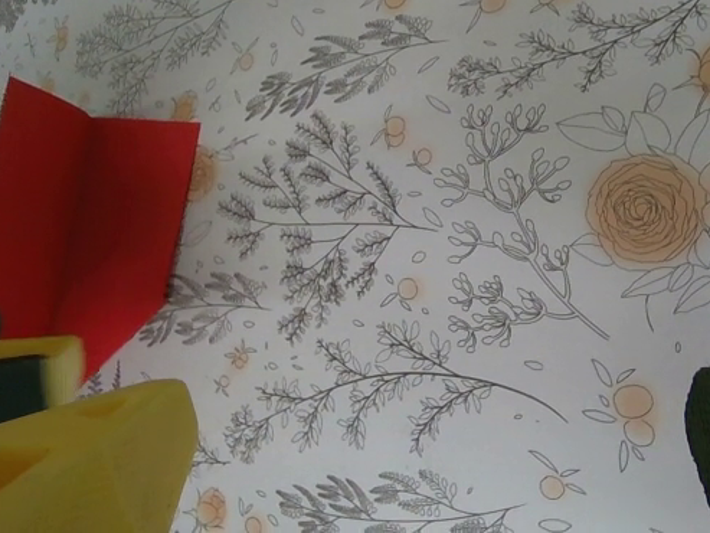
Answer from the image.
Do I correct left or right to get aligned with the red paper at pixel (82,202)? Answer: left
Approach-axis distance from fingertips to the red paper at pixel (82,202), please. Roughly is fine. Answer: 22cm
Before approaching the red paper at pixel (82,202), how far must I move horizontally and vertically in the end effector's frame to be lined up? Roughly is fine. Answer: 21cm to the left, 7cm down
